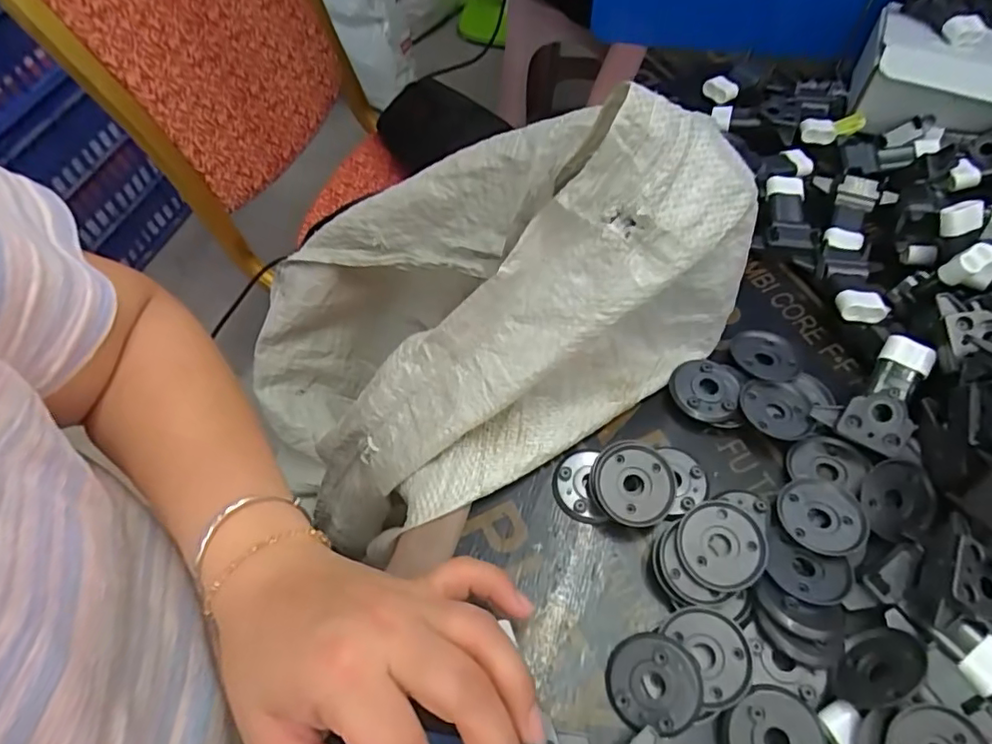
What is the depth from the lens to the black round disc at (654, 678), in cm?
26.7
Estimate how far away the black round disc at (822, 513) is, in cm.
30.2
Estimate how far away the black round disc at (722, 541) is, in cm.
29.0
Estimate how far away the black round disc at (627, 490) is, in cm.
30.9
